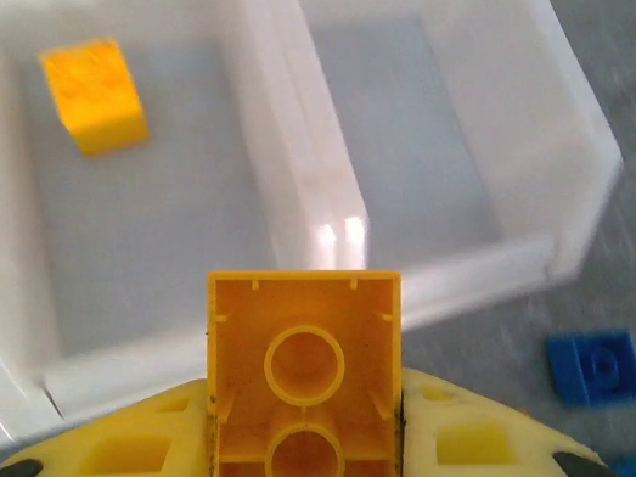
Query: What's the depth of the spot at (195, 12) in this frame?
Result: 23.0 cm from the camera.
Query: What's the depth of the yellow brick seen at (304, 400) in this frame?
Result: 7.7 cm from the camera.
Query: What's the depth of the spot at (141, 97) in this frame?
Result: 23.7 cm from the camera.
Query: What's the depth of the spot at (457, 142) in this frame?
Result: 26.6 cm from the camera.
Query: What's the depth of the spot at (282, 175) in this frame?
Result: 17.9 cm from the camera.
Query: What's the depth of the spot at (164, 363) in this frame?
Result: 17.6 cm from the camera.
